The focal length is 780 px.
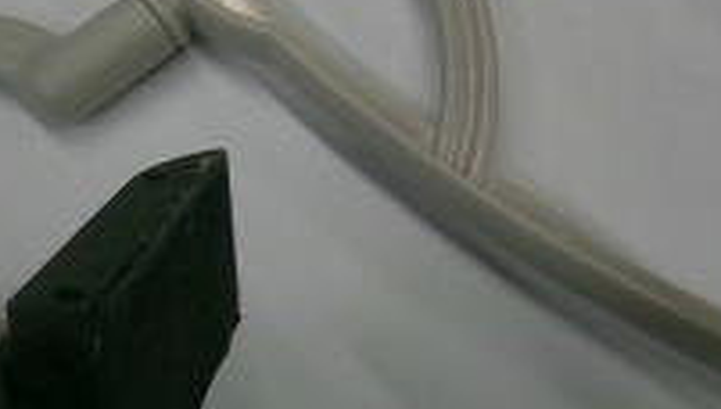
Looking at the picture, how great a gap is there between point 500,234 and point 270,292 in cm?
3.9

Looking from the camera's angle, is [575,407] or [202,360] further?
[575,407]

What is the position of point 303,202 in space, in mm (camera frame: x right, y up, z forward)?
(-9, 0, 135)

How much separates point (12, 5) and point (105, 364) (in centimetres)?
10.9

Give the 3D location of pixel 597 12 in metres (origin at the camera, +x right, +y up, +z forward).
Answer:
(0.046, 0.038, 0.147)

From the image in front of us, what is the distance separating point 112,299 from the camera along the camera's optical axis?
0.067m

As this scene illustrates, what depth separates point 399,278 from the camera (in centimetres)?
13.0

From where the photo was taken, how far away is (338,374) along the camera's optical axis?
0.410 ft

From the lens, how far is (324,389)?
0.124m

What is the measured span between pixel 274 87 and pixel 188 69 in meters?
0.016

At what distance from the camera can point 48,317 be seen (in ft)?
0.212

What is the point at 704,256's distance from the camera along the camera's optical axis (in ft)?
0.424

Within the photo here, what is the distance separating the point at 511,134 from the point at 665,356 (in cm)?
4.6

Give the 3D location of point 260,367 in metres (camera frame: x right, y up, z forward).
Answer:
(-0.015, -0.025, 0.126)

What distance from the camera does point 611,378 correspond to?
123 millimetres

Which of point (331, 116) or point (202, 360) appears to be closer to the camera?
point (202, 360)

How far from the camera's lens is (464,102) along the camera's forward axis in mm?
133

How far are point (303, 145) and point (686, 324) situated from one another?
70mm

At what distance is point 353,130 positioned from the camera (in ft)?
0.445
